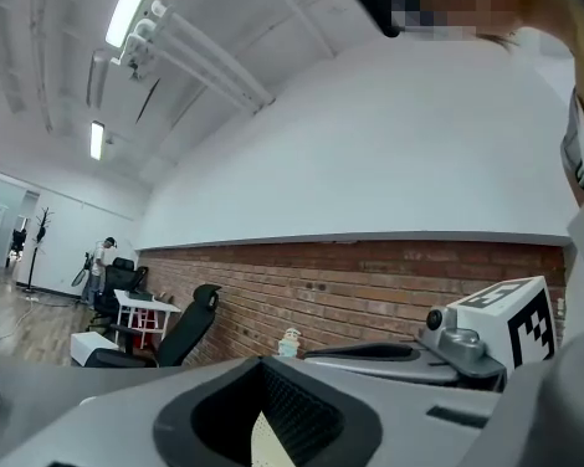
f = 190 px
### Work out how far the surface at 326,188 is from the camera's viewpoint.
37.6 inches

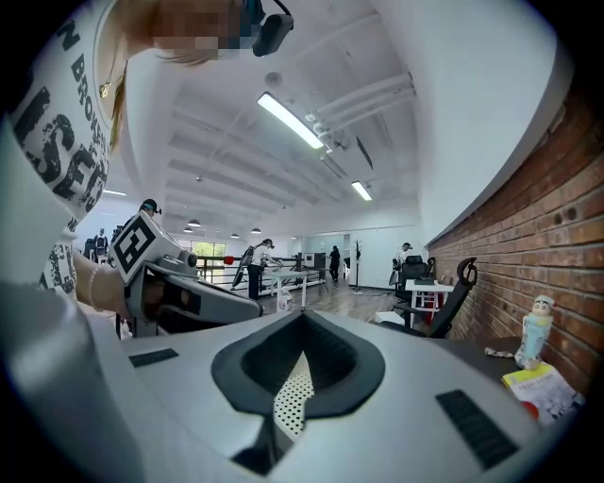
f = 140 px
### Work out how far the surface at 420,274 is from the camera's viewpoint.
95.5 inches

